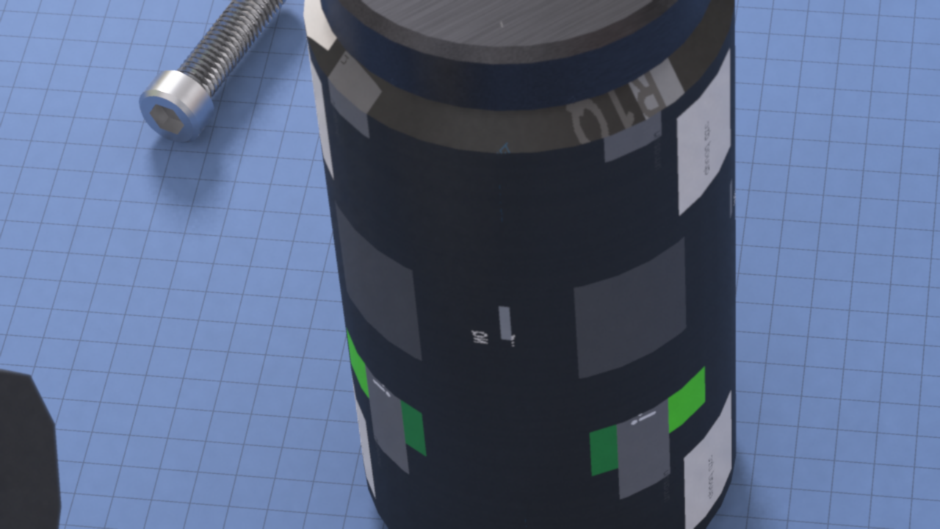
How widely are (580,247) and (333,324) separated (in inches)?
5.58

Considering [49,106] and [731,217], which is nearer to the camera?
[731,217]

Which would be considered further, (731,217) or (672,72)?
(731,217)

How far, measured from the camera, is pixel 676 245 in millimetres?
602

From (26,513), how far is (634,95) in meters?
0.138

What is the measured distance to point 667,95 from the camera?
22.61 inches

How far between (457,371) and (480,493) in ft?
0.115

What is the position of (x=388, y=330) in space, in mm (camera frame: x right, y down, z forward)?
(-15, 12, 620)

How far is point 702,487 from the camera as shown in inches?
26.02

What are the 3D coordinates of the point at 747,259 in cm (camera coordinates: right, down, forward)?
(5.9, -0.1, 72.6)

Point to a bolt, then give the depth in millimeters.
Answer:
(204,71), 757 millimeters

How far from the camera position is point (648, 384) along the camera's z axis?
0.623 m

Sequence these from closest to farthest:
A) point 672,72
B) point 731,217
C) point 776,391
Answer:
point 672,72
point 731,217
point 776,391

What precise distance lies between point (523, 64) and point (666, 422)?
103 mm

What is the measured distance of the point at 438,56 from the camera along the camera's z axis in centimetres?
56.0

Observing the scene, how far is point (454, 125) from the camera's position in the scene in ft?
1.871

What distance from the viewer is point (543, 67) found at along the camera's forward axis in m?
0.559

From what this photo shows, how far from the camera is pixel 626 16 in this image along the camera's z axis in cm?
56.0
